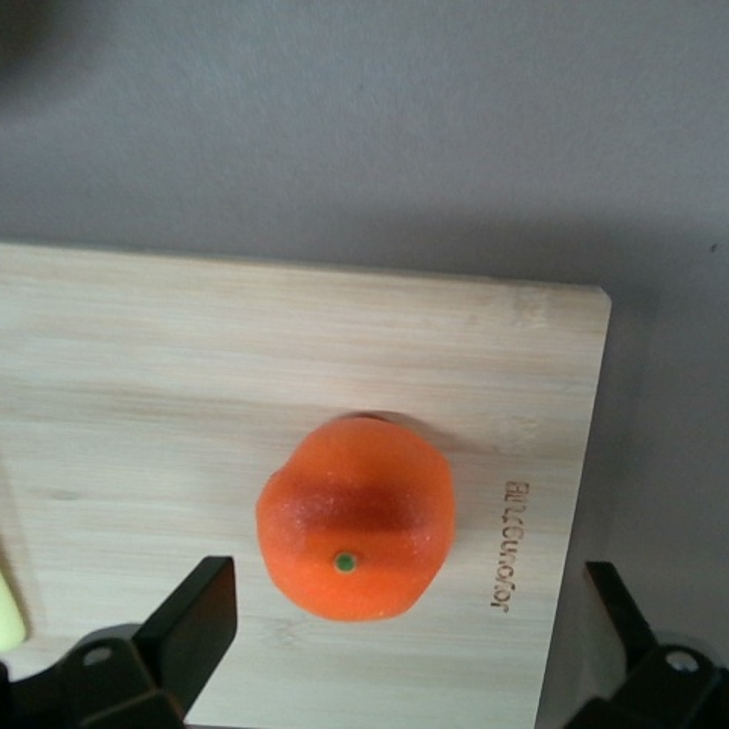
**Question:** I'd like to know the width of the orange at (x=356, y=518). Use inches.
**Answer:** It's about 2.6in across.

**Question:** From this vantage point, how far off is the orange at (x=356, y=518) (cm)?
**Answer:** The camera is 20.0cm from the orange at (x=356, y=518).

